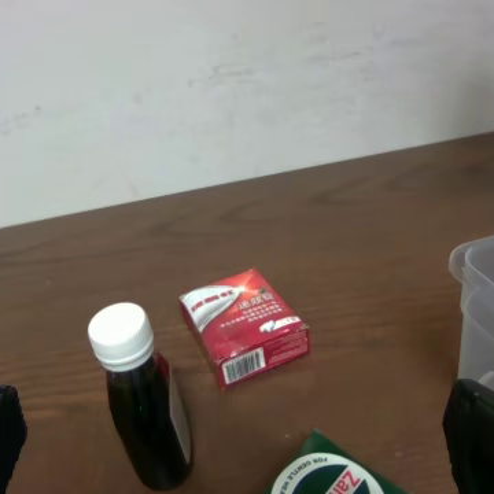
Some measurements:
Which side of the bottle seen at (147, 412) would you tap to send it away from the middle of the picture, right or left?
right
If rows were numbered upward starting from the bottom edge, which of the bottle seen at (147, 412) or the white cap seen at (120, 330) would be in a higher-numbered row?
the white cap
